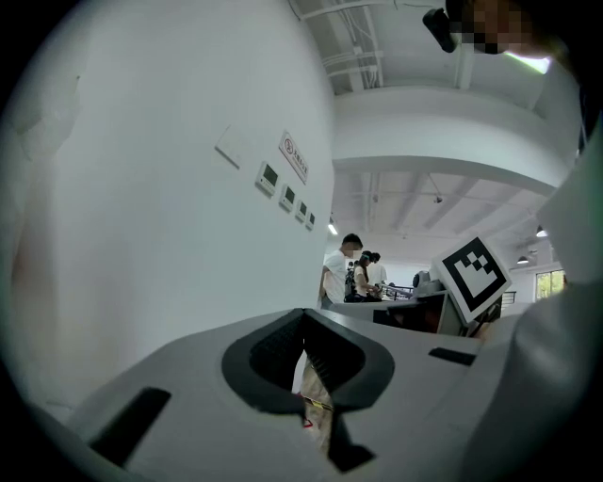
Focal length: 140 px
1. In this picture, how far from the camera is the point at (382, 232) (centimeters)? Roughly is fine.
501 centimeters
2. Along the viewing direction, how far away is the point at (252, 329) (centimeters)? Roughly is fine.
7 centimeters
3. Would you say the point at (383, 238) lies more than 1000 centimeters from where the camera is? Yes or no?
no
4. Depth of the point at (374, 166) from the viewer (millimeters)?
1124 millimeters
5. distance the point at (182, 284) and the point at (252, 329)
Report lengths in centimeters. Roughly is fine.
25 centimeters
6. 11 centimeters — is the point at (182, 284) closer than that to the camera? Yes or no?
no
